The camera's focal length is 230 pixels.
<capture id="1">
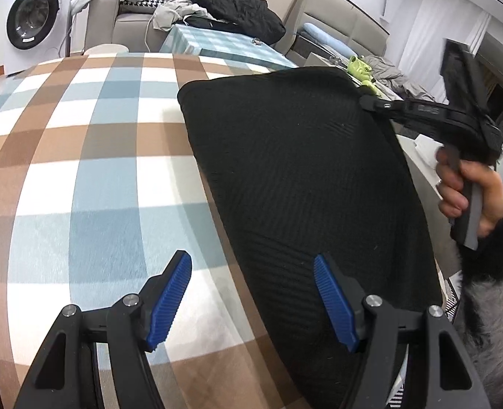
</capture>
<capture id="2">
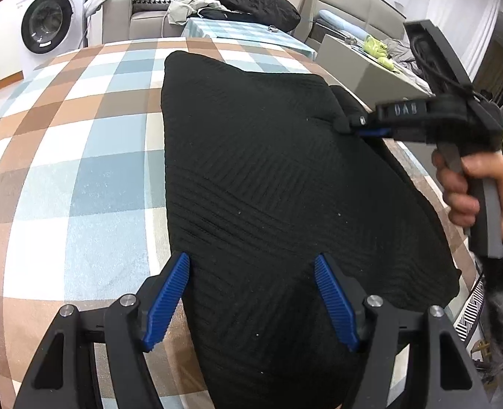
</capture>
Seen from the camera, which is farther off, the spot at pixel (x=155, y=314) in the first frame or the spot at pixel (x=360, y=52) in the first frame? The spot at pixel (x=360, y=52) in the first frame.
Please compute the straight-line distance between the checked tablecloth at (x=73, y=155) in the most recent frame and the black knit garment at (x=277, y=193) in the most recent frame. 0.189 m.
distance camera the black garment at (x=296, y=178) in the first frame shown 0.200 m.
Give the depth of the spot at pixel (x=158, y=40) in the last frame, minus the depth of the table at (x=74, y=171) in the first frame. 0.212 m.
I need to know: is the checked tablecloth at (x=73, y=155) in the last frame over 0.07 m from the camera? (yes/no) Yes.
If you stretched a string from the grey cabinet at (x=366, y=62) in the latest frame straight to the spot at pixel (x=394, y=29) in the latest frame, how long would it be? 2.476 m.
